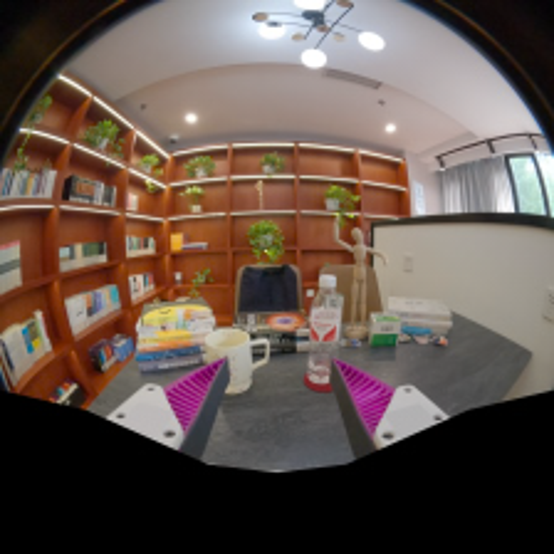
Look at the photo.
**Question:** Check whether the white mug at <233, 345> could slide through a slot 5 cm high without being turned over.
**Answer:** no

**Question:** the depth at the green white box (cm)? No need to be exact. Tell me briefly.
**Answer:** The depth is 53 cm.

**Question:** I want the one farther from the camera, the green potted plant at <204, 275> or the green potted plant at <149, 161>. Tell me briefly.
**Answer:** I think the green potted plant at <204, 275>.

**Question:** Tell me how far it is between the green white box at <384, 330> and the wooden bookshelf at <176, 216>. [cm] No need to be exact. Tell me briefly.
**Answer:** I get 253 cm.

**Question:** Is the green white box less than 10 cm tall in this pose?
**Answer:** yes

